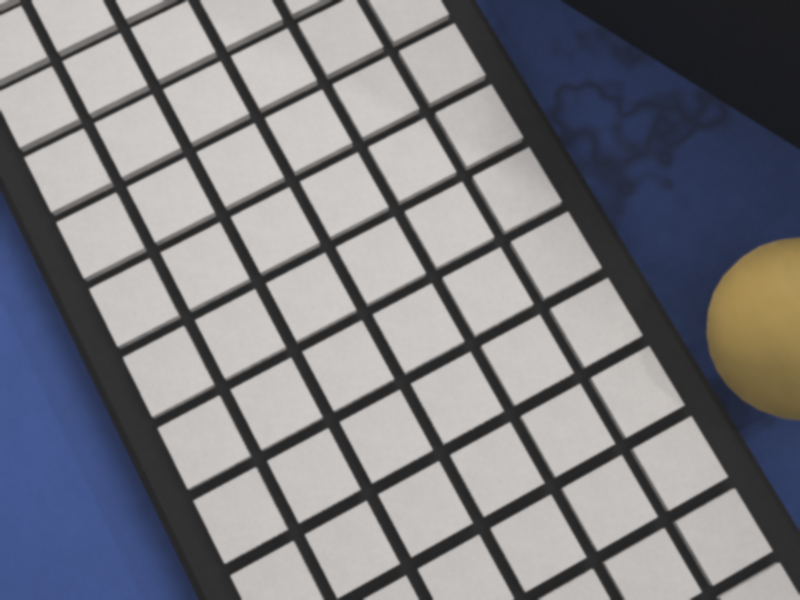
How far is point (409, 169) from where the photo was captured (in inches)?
10.85

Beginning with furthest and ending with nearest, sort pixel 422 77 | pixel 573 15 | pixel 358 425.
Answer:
pixel 573 15 → pixel 422 77 → pixel 358 425

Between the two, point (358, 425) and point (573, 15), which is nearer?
point (358, 425)

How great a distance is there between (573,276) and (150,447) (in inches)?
4.27

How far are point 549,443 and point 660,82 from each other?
106 mm

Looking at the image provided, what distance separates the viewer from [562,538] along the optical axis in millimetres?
255

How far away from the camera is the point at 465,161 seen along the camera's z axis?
27.6cm

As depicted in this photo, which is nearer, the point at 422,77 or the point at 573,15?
the point at 422,77

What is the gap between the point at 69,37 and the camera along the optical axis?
0.930 feet

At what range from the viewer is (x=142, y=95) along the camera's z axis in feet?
0.929

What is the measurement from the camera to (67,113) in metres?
0.279

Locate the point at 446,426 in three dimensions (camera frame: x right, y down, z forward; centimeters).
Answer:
(1.1, 3.0, 26.1)

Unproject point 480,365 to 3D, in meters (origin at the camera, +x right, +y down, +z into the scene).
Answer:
(0.019, 0.016, 0.267)

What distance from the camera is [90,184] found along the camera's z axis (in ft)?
0.901

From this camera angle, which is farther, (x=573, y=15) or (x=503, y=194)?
(x=573, y=15)

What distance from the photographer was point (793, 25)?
0.252 metres

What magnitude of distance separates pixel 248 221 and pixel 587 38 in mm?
106

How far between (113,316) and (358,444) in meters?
0.066

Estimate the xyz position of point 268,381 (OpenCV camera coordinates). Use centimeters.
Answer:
(-3.1, 1.9, 26.3)

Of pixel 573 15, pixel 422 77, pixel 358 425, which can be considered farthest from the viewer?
pixel 573 15

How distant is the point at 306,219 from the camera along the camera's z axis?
273 mm

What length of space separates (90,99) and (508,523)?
146 mm

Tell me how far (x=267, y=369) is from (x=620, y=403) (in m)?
0.084
